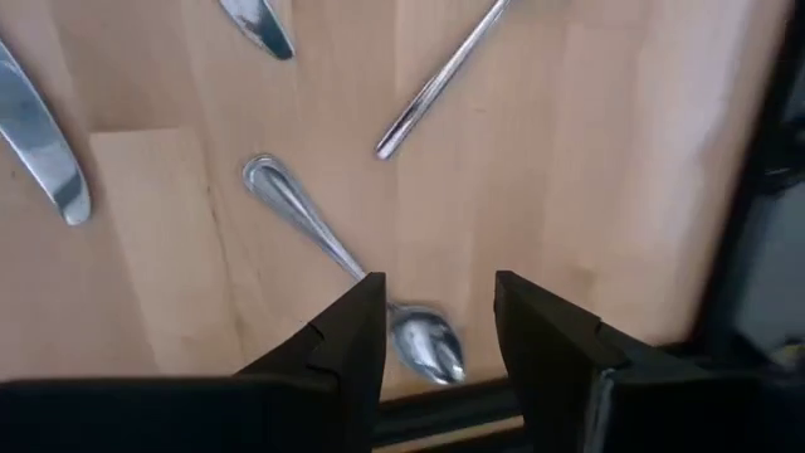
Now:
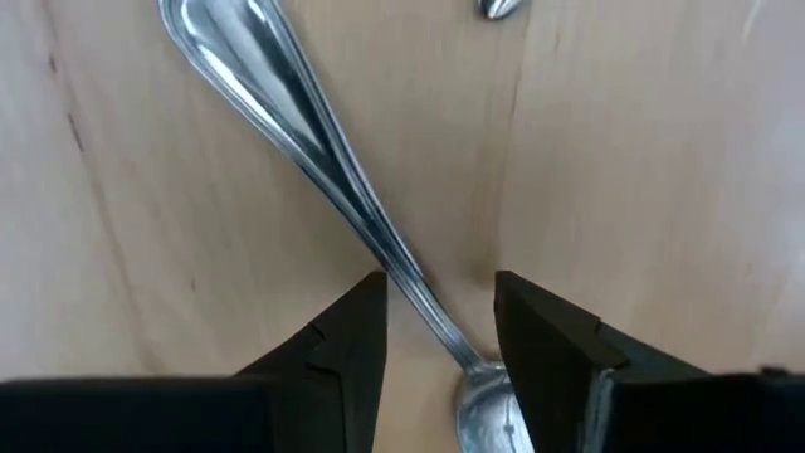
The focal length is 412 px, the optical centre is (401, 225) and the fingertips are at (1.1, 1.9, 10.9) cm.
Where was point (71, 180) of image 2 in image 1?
[210, 234]
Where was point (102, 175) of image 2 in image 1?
[223, 231]
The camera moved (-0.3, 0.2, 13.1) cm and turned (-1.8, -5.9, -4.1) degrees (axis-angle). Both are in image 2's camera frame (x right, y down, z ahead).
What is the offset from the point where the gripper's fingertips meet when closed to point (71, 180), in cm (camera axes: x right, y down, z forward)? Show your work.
In image 1: (210, 234)
Lens distortion: small
Corrected for the turn = (210, 234) rotated by (1.8, 5.9, 4.1) degrees = (260, 209)
Disparity in x = 260 - 71 = 189 px
Pixels from centre = 260 - 401 = -141 px
Depth = (focal length * move right - pixels from centre * move ahead) / disparity = (412 * (-0.3) - (-141) * 13.1) / 189 = (-123.6 - (-1847.1)) / 189 = 1723.5 / 189 = 9.1 cm
Right of the camera = (x - centre x) * depth / focal length = (71 - 401) * 9.1 / 412 = -7.3 cm
Down from the camera = (y - centre y) * depth / focal length = (180 - 225) * 9.1 / 412 = -1.0 cm
Offset = (right, down, depth) - fingertips = (-7.3, -1.0, 9.1) - (1.1, 1.9, 10.9) = (-8.4, -2.9, -1.8) cm
Would closing now pinch that exact spot? no
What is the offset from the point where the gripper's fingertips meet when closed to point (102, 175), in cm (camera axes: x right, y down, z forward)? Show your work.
In image 1: (223, 231)
Lens distortion: small
Corrected for the turn = (223, 231) rotated by (1.8, 5.9, 4.1) degrees = (272, 207)
Disparity in x = 272 - 102 = 170 px
Pixels from centre = 272 - 401 = -129 px
Depth = (focal length * move right - pixels from centre * move ahead) / disparity = (412 * (-0.3) - (-129) * 13.1) / 170 = (-123.6 - (-1689.9)) / 170 = 1566.3 / 170 = 9.2 cm
Right of the camera = (x - centre x) * depth / focal length = (102 - 401) * 9.2 / 412 = -6.7 cm
Down from the camera = (y - centre y) * depth / focal length = (175 - 225) * 9.2 / 412 = -1.1 cm
Offset = (right, down, depth) - fingertips = (-6.7, -1.1, 9.2) - (1.1, 1.9, 10.9) = (-7.8, -3.0, -1.7) cm
Would closing now pinch that exact spot? no
